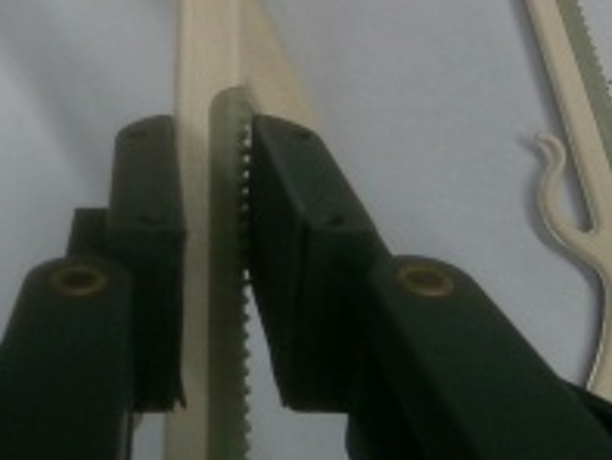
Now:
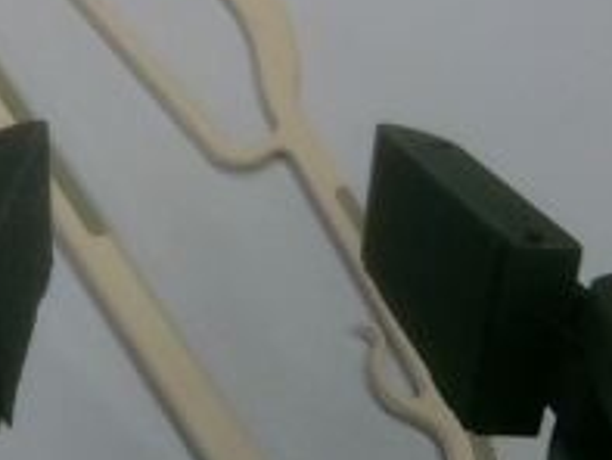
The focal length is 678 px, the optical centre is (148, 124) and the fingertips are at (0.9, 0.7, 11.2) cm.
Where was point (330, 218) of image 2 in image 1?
out of view
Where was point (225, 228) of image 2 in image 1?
out of view
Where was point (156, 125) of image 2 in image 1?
out of view
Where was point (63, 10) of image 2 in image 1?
out of view
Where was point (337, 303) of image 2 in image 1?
[514, 102]
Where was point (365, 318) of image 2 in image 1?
[544, 127]
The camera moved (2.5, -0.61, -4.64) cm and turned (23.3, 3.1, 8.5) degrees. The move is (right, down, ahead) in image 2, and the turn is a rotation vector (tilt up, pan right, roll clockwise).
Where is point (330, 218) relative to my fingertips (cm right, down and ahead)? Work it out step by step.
Match in image 1: out of view, so can't triangulate
Estimated depth: about 21.7 cm
Right of the camera = (x - centre x) * depth / focal length = (330 - 148) * 21.7 / 678 = 5.8 cm
Down from the camera = (y - centre y) * depth / focal length = (218 - 124) * 21.7 / 678 = 3.0 cm
From the fingertips = (right, down, depth) - fingertips = (5.8, 3.0, 21.7) - (0.9, 0.7, 11.2) = (4.9, 2.3, 10.5) cm
If I closed now, would that point be between the fingertips? no
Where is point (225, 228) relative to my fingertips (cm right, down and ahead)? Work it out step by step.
Match in image 1: out of view, so can't triangulate
Estimated depth: about 21.6 cm
Right of the camera = (x - centre x) * depth / focal length = (225 - 148) * 21.6 / 678 = 2.5 cm
Down from the camera = (y - centre y) * depth / focal length = (228 - 124) * 21.6 / 678 = 3.3 cm
From the fingertips = (right, down, depth) - fingertips = (2.5, 3.3, 21.6) - (0.9, 0.7, 11.2) = (1.6, 2.6, 10.4) cm
If I closed now, would that point be between the fingertips? no
